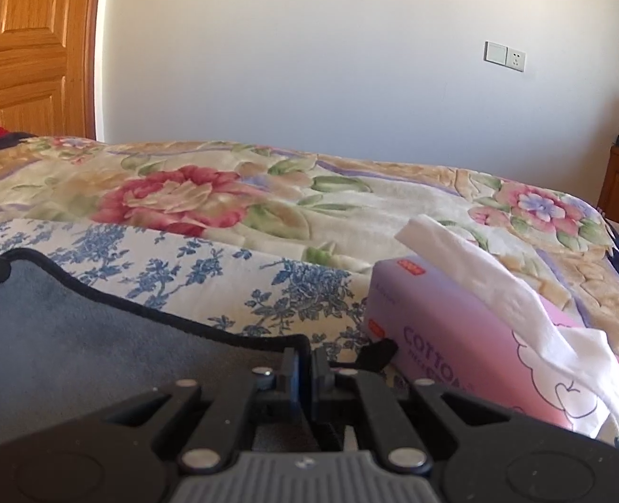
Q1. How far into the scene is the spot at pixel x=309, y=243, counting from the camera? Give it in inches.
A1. ~15.0 in.

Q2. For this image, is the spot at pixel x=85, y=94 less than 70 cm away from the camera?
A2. Nope.

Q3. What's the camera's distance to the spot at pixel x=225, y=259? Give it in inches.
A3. ~11.3 in.

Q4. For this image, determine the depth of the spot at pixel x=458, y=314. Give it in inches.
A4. ~6.0 in.

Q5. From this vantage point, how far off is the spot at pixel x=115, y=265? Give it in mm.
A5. ~272 mm.

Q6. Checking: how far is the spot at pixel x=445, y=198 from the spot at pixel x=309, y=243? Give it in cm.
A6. ~27.6 cm.

